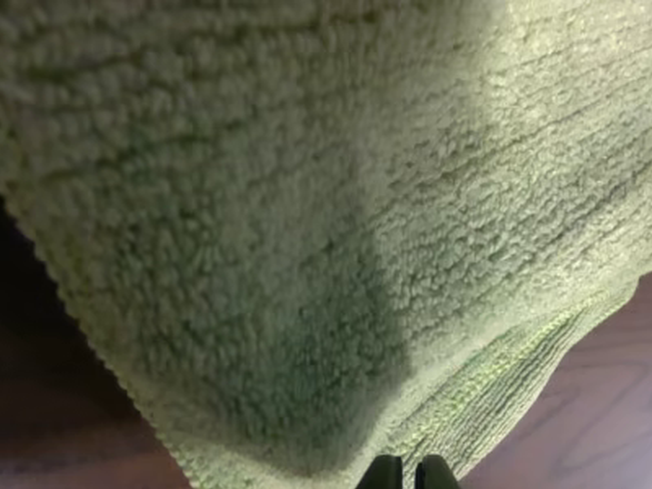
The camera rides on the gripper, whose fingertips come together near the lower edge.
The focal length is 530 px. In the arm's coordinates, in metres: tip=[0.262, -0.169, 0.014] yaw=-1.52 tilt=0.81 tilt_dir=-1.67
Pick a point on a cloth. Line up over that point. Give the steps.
Cloth: at (348, 194)
Going straight down, the gripper lands at: (356, 446)
Gap right in the picture ~ 0.002 m
Gap up in the picture ~ 0.050 m
Picture right, in the arm's axes = (cos(yaw), sin(yaw)) = (cos(-1.52), sin(-1.52)) = (0.051, -0.999)
Picture up, in the arm's axes = (-sin(yaw), cos(yaw)) = (0.999, 0.051)
Move = gap right * picture right + gap up * picture up = 0.002 * (0.051, -0.999) + 0.050 * (0.999, 0.051) = (0.050, 0.001) m
New position = tip + move = (0.262, -0.169) + (0.050, 0.001) = (0.312, -0.168) m
Distance to move = sqrt(0.050**2 + 0.001**2) = 0.050 m
Lined up to begin with (within 0.02 m)? 0.050 >= 0.02, so no
